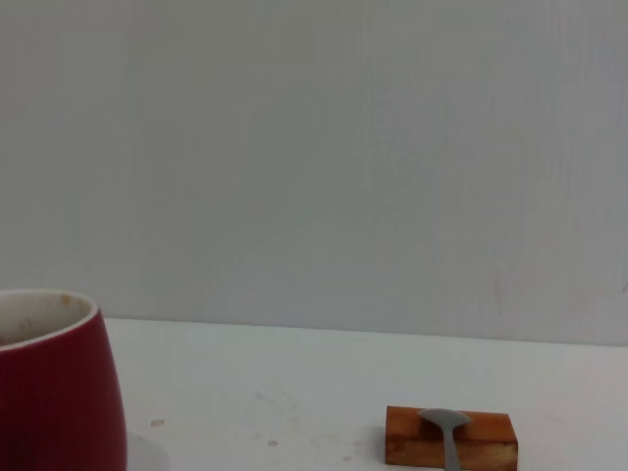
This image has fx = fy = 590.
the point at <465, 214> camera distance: 16.7 inches
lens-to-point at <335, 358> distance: 16.1 inches
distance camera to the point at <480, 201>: 16.5 inches
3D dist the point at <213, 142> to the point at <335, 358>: 7.1 inches
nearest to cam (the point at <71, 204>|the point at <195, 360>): The point at <195, 360>
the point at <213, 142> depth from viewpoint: 17.3 inches
